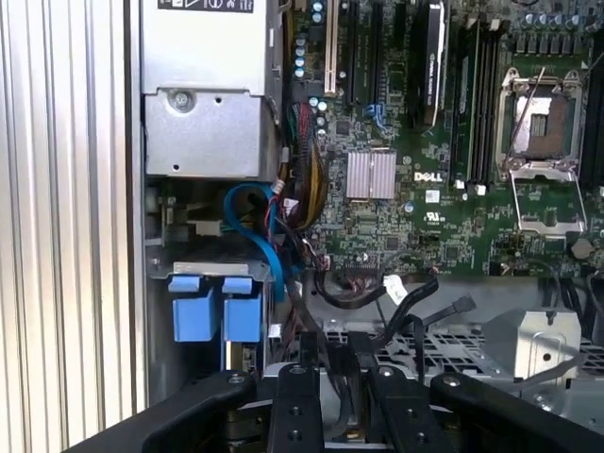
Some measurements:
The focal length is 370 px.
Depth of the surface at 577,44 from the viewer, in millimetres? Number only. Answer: 333
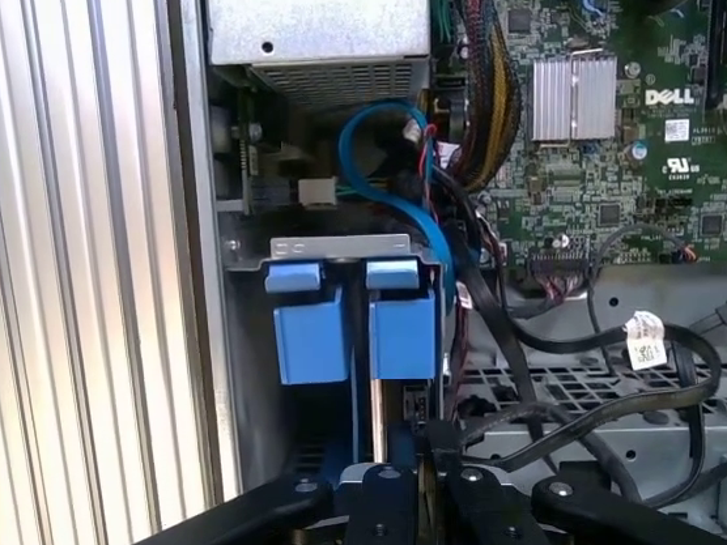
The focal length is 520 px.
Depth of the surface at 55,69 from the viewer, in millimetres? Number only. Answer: 316
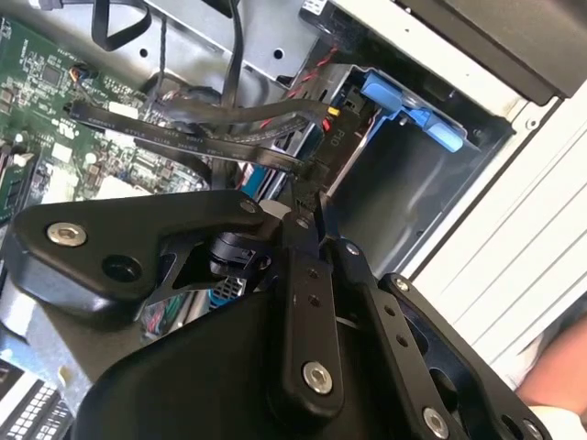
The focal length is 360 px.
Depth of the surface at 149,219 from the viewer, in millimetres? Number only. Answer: 87
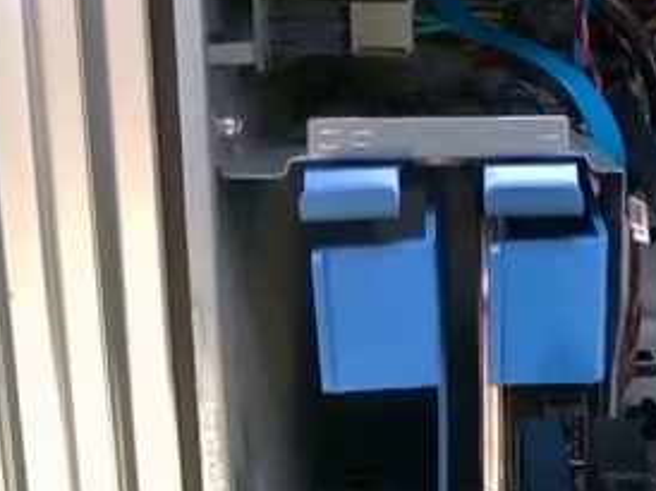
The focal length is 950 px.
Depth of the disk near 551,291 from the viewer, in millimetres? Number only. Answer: 162
